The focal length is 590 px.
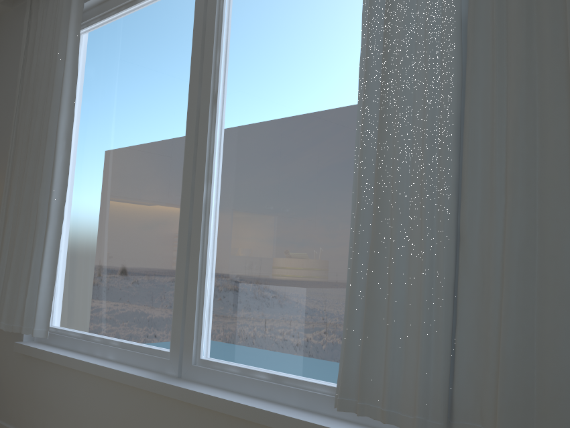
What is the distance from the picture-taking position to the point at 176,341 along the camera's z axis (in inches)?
101

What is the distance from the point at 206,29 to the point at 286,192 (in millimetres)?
918

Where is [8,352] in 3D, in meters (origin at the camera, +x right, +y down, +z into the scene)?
(-1.61, 0.80, 3.53)

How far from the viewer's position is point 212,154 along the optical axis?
8.40ft

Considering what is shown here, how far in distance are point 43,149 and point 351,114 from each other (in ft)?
6.55

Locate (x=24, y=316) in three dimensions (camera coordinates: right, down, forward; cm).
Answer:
(-136, 53, 315)

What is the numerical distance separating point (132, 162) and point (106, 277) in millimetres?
604

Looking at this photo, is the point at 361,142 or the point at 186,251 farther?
the point at 186,251

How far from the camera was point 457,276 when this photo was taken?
5.27 ft

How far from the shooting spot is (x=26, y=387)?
3.33 meters

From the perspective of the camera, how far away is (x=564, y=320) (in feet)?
4.51

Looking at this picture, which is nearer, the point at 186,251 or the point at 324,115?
the point at 324,115

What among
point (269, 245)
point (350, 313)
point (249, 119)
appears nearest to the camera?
point (350, 313)

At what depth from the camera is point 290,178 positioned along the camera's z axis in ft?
7.39

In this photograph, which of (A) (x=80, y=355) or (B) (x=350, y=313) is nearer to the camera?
(B) (x=350, y=313)

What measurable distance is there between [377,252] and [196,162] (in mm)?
1157

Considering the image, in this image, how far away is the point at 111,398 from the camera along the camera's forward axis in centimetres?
275

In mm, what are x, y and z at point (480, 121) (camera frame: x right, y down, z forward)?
(523, -248, 1565)

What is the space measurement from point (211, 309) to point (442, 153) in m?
1.28

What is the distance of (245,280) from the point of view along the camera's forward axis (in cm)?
237

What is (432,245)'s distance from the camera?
1.58 m

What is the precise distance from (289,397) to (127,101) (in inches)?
70.8

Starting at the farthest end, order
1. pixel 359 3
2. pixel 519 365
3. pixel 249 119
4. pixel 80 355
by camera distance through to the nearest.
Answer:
pixel 80 355 > pixel 249 119 > pixel 359 3 > pixel 519 365
